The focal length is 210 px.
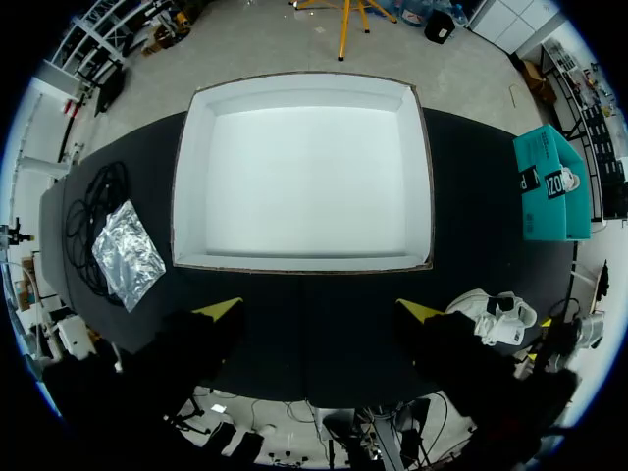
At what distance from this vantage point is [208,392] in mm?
366

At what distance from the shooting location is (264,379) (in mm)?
362

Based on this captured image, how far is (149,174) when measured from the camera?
13.95 inches

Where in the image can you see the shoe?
(491, 312)

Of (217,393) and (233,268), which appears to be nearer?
(233,268)

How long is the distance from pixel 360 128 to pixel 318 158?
0.333 feet

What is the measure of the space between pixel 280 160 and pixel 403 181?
0.23 metres

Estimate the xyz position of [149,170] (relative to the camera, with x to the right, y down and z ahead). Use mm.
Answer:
(-396, -144, 354)

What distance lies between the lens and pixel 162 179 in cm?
35.4

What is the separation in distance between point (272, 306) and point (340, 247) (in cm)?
16.4

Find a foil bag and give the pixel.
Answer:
(129,255)

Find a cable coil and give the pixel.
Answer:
(93, 211)

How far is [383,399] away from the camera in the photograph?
360mm

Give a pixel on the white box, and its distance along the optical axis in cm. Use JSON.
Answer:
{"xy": [301, 176], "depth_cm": 34.8}

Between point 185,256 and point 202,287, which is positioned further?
point 202,287

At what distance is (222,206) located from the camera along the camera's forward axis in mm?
351

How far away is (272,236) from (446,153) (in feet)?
1.27

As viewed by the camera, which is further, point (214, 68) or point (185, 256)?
point (214, 68)

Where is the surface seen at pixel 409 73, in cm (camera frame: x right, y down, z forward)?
(48.7, -83.2, 76.8)

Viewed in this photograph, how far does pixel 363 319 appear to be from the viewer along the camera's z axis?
356mm

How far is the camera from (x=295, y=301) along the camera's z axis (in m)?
0.36
